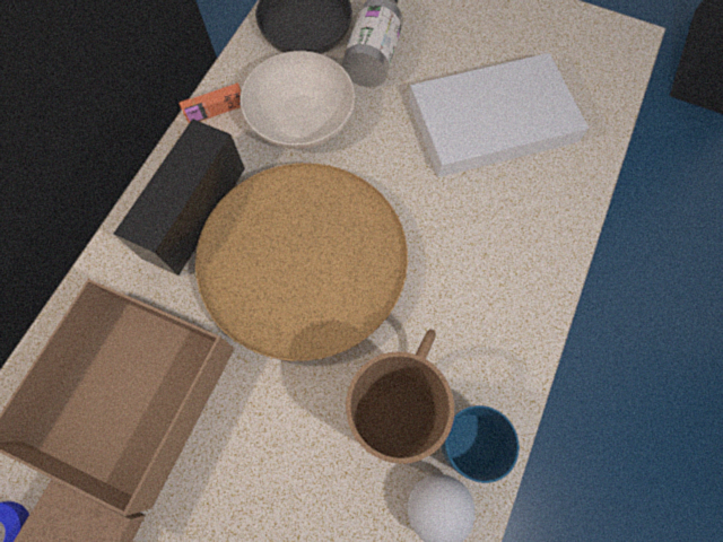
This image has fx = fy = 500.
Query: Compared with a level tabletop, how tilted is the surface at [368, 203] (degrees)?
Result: 22 deg
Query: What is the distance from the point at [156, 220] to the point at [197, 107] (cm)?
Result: 20.1 cm
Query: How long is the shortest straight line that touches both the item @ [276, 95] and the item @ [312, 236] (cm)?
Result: 1.8 cm
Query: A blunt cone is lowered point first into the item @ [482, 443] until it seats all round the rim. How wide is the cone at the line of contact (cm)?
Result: 6.8 cm
